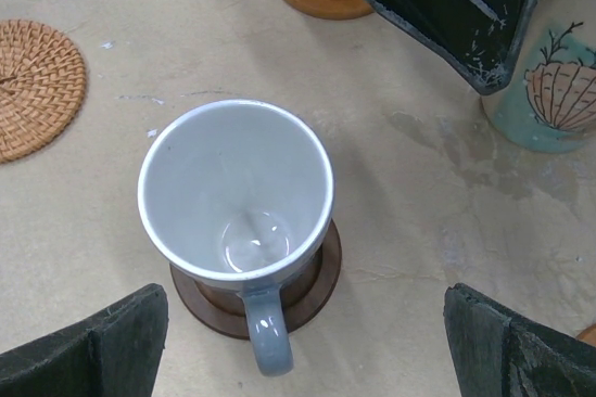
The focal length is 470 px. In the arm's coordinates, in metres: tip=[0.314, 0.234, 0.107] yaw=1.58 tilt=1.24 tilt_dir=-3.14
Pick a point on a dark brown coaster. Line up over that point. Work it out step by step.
Dark brown coaster: pixel (319, 293)
Spot straight below the gripper: (307, 339)
Error right in the picture ~ 0.006 m
Error up in the picture ~ 0.023 m
Picture right, in the arm's axes = (cos(yaw), sin(yaw)) = (cos(1.58), sin(1.58)) = (-0.009, 1.000)
Picture up, in the arm's axes = (-sin(yaw), cos(yaw)) = (-1.000, -0.009)
Move = error right * picture right + error up * picture up = 0.006 * (-0.009, 1.000) + 0.023 * (-1.000, -0.009) = (-0.023, 0.006) m
Goal = tip + move = (0.314, 0.234) + (-0.023, 0.006) = (0.291, 0.240) m
Length of the move = sqrt((-0.023)**2 + 0.006**2) = 0.024 m
Already lined up (within 0.02 m)? 0.024 >= 0.02, so no
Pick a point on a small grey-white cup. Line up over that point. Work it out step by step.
Small grey-white cup: pixel (235, 188)
Spot straight below the gripper: (307, 339)
Error right in the picture ~ -0.033 m
Error up in the picture ~ 0.064 m
Picture right, in the arm's axes = (cos(yaw), sin(yaw)) = (cos(1.58), sin(1.58)) = (-0.009, 1.000)
Picture up, in the arm's axes = (-sin(yaw), cos(yaw)) = (-1.000, -0.009)
Move = error right * picture right + error up * picture up = -0.033 * (-0.009, 1.000) + 0.064 * (-1.000, -0.009) = (-0.064, -0.034) m
Goal = tip + move = (0.314, 0.234) + (-0.064, -0.034) = (0.250, 0.200) m
Length of the move = sqrt((-0.064)**2 + (-0.034)**2) = 0.072 m
Already lined up (within 0.02 m)? 0.072 >= 0.02, so no
